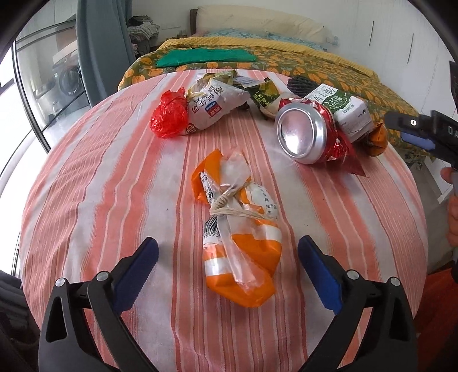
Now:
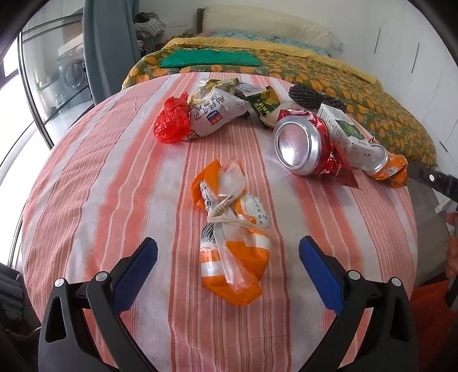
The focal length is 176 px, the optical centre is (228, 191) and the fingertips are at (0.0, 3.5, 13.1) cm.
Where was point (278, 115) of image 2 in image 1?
[278, 104]
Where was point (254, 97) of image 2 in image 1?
[253, 89]
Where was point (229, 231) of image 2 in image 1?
[235, 224]
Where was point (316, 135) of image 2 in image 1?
[320, 120]
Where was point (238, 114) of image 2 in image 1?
[237, 104]
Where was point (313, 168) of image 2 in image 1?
[319, 155]
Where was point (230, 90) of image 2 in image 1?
[228, 81]
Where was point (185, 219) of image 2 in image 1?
[186, 214]
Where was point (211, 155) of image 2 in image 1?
[211, 147]
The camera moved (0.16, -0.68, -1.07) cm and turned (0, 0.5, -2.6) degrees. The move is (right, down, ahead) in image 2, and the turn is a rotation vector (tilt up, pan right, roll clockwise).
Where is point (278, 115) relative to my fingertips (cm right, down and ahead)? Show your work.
In image 1: (278, 104)
Lens distortion: too large to triangulate
Depth ≈ 21.7 cm
Right of the camera ≈ 6.8 cm
Down from the camera ≈ -10.5 cm
From the fingertips = (right, down, depth) − fingertips = (6.8, -10.5, 21.7) − (0.0, 3.5, 13.1) = (6.8, -14.0, 8.6) cm
Is that point where the fingertips would close? no
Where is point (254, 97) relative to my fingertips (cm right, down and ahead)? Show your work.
In image 1: (253, 89)
Lens distortion: too large to triangulate
Depth ≈ 23.2 cm
Right of the camera ≈ 3.9 cm
Down from the camera ≈ -13.9 cm
From the fingertips = (right, down, depth) − fingertips = (3.9, -13.9, 23.2) − (0.0, 3.5, 13.1) = (3.9, -17.4, 10.1) cm
Is that point where the fingertips would close? no
